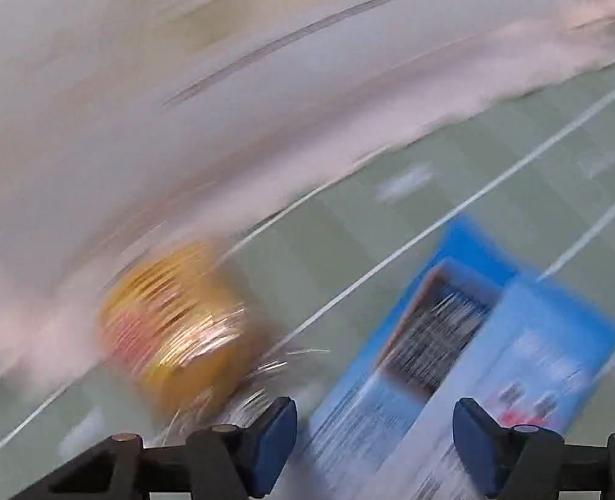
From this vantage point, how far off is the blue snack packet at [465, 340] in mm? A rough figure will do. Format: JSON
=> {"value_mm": 177}
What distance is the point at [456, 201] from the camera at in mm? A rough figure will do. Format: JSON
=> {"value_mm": 215}
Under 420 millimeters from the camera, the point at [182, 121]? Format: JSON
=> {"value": true}
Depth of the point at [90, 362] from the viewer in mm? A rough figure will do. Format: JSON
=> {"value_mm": 210}
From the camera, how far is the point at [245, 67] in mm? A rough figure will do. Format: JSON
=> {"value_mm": 207}
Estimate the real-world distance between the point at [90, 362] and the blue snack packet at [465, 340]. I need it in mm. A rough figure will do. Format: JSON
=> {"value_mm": 181}
